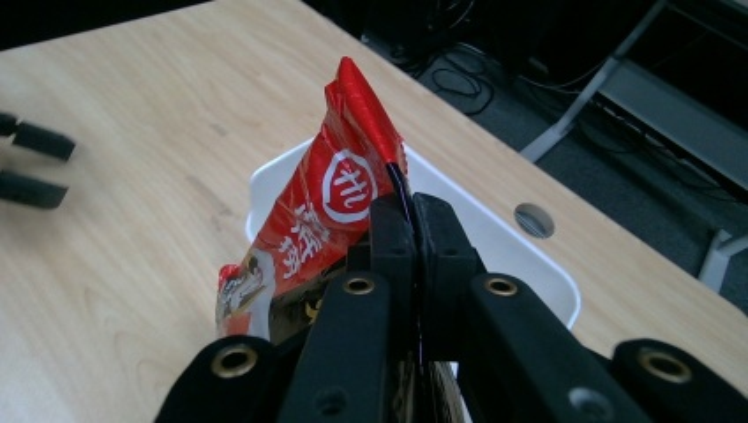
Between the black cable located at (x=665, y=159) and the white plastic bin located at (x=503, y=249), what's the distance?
190.9 cm
